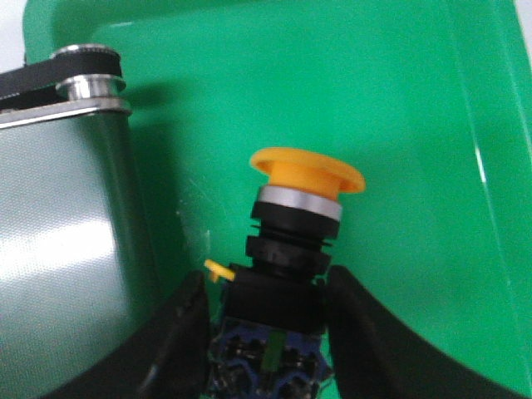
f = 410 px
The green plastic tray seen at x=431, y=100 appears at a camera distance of 25.5 cm.
